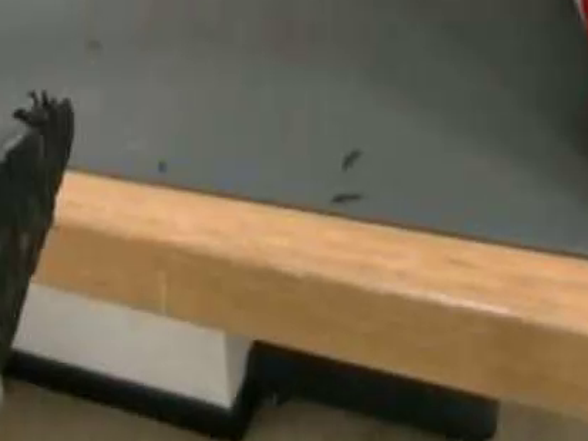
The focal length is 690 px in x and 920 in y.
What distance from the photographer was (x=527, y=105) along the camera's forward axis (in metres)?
0.280

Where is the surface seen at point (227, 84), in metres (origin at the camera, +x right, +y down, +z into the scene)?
(-0.030, -0.046, 0.306)

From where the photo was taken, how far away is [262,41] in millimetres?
342

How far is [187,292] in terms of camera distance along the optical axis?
22.8 centimetres

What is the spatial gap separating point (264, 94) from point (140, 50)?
8.2 centimetres

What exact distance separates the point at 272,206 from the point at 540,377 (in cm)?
9.3

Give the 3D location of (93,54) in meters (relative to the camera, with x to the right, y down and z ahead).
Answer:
(-0.099, -0.062, 0.340)

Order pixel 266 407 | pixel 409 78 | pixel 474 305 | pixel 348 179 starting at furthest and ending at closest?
1. pixel 266 407
2. pixel 409 78
3. pixel 348 179
4. pixel 474 305

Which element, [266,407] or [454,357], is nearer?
[454,357]

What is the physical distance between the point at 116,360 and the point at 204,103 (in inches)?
43.72

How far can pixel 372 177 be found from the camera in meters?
0.245

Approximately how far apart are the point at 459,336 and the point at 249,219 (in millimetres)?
74

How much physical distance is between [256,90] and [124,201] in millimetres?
82

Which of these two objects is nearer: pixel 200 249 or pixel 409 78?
pixel 200 249

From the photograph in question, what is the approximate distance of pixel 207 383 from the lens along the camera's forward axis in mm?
1275

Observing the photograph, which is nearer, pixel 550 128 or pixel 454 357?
pixel 454 357

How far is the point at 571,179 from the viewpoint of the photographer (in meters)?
0.237

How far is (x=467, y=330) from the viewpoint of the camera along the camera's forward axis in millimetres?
196

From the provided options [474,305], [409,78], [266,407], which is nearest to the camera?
[474,305]

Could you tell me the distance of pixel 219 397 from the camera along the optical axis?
4.181 ft

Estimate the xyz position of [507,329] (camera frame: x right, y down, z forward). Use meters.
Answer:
(0.058, 0.022, 0.191)

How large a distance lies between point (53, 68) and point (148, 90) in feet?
0.188

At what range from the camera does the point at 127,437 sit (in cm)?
123.8
